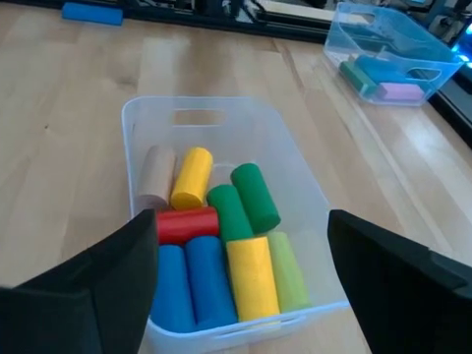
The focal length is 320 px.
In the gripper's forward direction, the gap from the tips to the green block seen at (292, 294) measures 3.5 in.
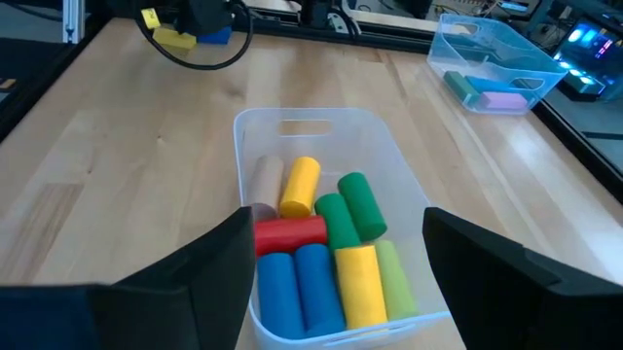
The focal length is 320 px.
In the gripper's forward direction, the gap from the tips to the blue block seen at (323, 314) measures 2.9 in.
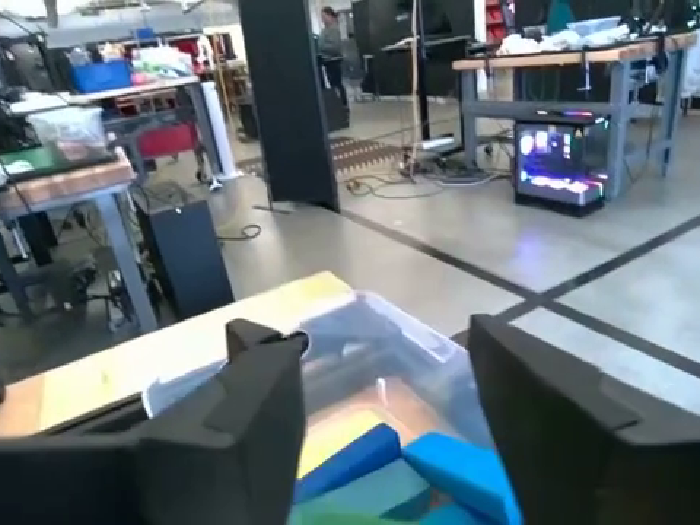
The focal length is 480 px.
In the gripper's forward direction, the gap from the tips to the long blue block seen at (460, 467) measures 2.8 in.
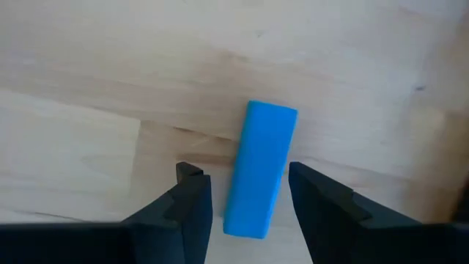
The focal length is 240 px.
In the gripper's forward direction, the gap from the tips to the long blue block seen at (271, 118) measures 0.8 in.
